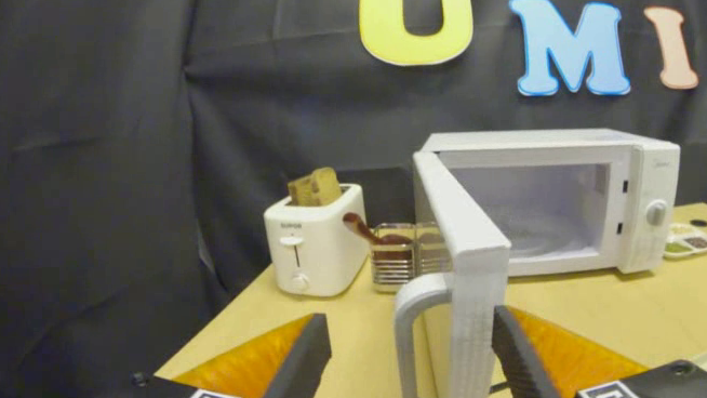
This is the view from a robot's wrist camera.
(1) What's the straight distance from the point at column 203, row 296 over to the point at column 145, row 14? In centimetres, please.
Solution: 88.0cm
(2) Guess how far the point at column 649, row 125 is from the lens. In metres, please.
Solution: 0.709m
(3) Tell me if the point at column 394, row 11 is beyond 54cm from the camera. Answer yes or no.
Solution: yes
